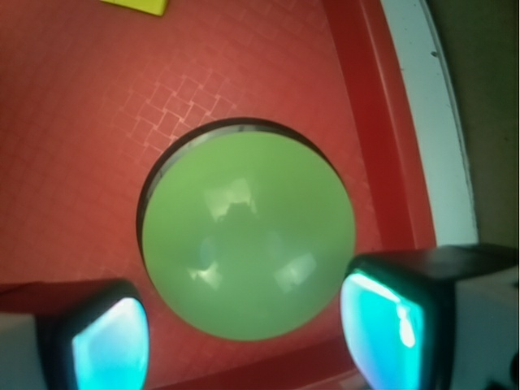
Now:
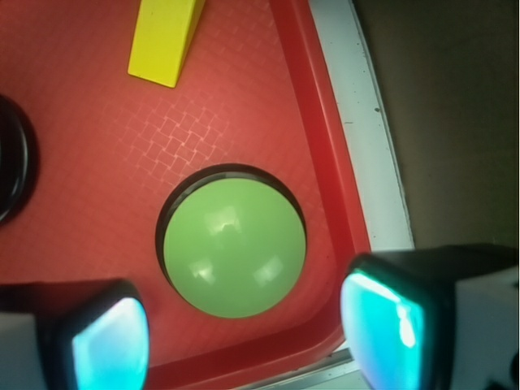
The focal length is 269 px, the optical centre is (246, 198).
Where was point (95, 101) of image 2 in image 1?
[56, 40]
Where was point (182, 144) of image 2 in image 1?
[173, 93]
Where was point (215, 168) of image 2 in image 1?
[219, 123]
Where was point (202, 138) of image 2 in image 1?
[201, 85]
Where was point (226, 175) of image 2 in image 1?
[236, 129]
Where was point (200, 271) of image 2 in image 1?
[199, 270]
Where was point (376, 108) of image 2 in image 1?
[433, 52]
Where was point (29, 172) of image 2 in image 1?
out of view
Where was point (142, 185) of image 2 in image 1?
[119, 152]
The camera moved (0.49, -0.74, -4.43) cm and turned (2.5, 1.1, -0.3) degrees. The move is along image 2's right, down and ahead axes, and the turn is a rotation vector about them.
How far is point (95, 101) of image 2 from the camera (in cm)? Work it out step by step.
Match in image 1: (56, 40)
Lens distortion: too large to triangulate
Depth by eye ≈ 15.1 cm
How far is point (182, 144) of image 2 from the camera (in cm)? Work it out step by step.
Match in image 1: (173, 93)
Lens distortion: small
With the camera's turn undone = (173, 93) rotated by (-2.5, -1.1, 0.3) degrees = (169, 105)
Shift in y = 105 - 144 = -39 px
Pixels from centre = 105 - 198 = -93 px
Depth = (focal length · move down - pixels from centre · move ahead) / shift = (269 · (-0.74) - (-93) · (-4.43)) / (-39) = (-199.06 - 411.99) / (-39) = -611.05 / (-39) = 15.7 cm
